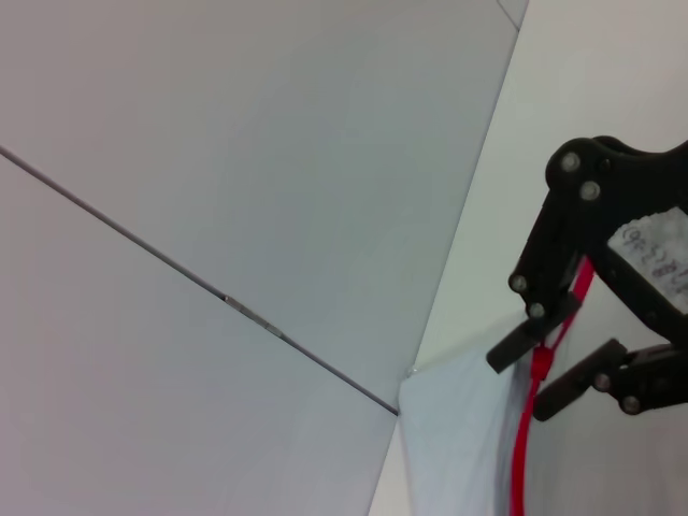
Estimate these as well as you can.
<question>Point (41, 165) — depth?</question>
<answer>The camera is 0.320 metres from point (41, 165).</answer>
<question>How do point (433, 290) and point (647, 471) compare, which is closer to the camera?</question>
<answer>Point (647, 471) is in front.</answer>
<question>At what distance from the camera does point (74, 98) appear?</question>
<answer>The camera is 0.331 metres from point (74, 98).</answer>
